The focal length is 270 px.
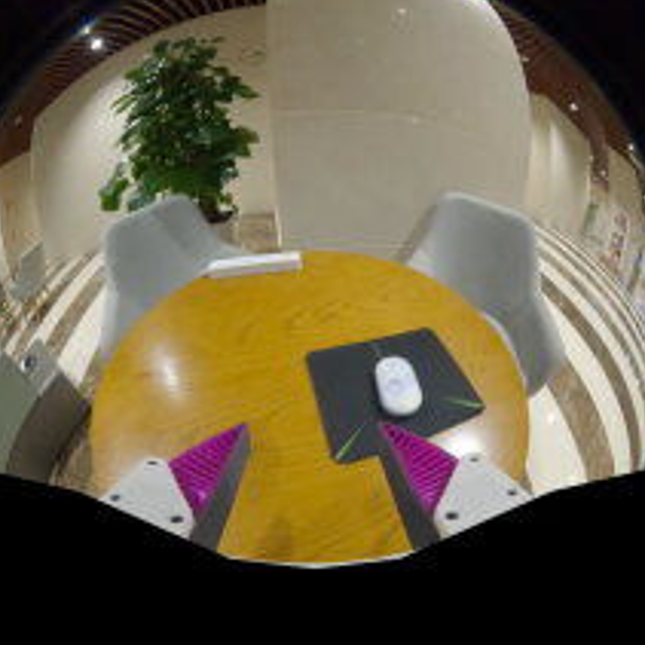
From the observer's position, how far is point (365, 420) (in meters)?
0.349

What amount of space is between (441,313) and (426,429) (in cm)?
27.7

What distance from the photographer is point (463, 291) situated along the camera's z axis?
1079 mm

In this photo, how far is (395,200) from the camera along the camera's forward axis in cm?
105.6

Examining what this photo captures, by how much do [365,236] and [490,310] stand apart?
0.666 metres

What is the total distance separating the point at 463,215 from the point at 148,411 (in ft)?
3.992

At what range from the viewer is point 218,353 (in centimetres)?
44.9

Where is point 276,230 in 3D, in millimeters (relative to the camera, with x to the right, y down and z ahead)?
(-508, -1030, 2853)

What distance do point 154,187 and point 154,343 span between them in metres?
1.028

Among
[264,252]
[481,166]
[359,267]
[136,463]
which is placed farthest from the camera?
[264,252]

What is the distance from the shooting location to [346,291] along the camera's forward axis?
583mm

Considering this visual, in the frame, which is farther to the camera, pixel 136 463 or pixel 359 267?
pixel 359 267

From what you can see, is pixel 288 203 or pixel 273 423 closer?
pixel 273 423

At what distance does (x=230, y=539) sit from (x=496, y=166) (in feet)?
5.402

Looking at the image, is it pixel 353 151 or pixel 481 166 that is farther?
pixel 481 166

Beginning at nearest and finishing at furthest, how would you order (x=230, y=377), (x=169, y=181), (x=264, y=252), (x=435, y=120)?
(x=230, y=377) → (x=435, y=120) → (x=169, y=181) → (x=264, y=252)

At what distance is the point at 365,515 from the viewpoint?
0.822ft

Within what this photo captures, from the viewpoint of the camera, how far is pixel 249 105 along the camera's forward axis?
230.6cm

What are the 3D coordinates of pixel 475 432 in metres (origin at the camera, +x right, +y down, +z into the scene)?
(0.225, 0.160, 0.320)

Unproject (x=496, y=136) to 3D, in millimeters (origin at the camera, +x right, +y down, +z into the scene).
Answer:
(891, -945, 851)

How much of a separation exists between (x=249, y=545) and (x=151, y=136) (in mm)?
1775

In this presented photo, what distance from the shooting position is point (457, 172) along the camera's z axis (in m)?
0.990

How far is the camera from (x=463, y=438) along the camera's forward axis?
0.317 metres
